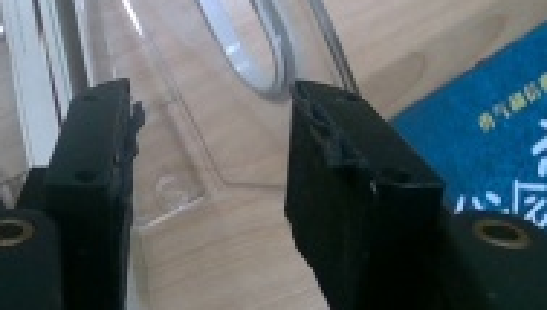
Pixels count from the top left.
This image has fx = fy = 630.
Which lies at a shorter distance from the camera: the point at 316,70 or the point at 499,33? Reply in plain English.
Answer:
Out of the point at 316,70 and the point at 499,33, closest to the camera is the point at 316,70.
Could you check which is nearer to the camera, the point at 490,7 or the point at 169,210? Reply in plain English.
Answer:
Of the point at 490,7 and the point at 169,210, the camera is closer to the point at 169,210.
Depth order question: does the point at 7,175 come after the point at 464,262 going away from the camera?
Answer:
Yes
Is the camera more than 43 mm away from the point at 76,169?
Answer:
Yes
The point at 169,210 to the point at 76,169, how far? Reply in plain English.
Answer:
From the point at 169,210 to the point at 76,169 it is 197 mm.
